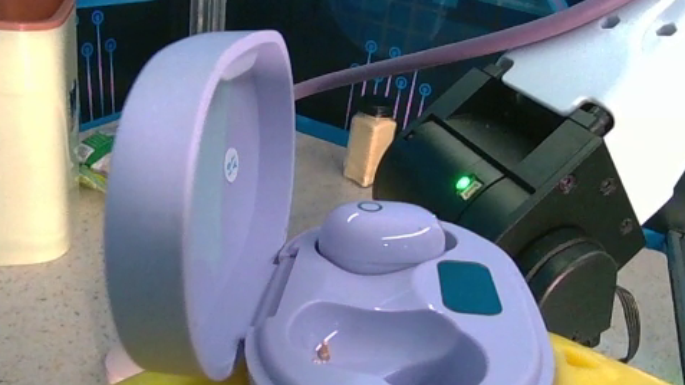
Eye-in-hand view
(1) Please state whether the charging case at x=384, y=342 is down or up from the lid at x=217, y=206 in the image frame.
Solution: down
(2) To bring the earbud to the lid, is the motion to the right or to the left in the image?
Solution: left
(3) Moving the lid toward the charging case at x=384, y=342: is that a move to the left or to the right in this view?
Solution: right
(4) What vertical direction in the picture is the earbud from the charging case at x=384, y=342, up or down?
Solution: up
